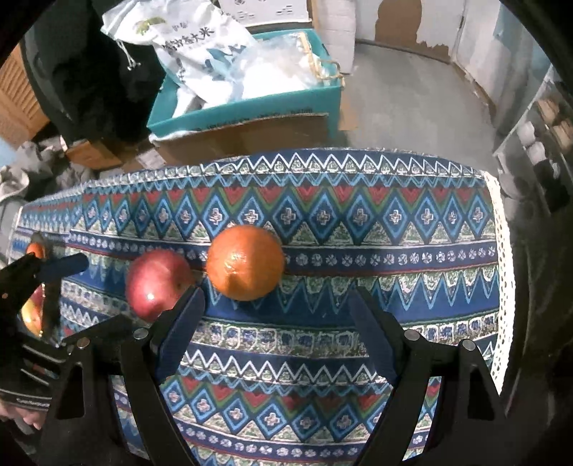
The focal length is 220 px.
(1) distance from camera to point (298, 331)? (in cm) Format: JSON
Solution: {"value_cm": 18.8}
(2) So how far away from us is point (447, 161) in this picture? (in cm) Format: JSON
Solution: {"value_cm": 18.5}
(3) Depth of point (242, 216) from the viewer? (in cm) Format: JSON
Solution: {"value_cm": 21.8}
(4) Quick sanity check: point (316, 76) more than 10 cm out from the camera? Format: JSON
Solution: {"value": true}
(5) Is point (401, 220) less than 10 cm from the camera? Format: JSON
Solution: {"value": false}
